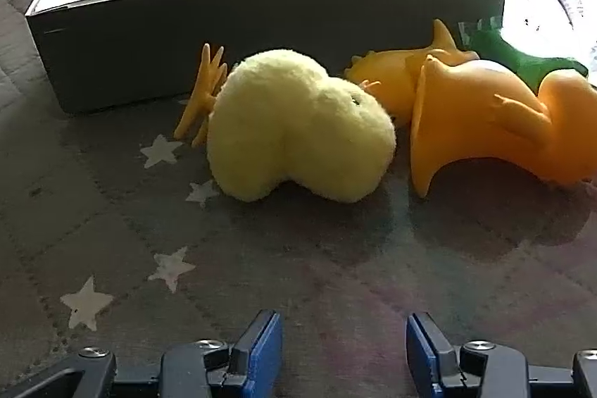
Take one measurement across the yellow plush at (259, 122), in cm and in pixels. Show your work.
Actual size: about 9.2 cm
Endpoints: (189, 99), (387, 166)
Size in pixels = sqrt((387 - 189)^2 + (166 - 99)^2) = 209 px
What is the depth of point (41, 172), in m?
0.258
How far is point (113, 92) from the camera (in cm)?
28.3
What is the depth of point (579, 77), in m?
0.208
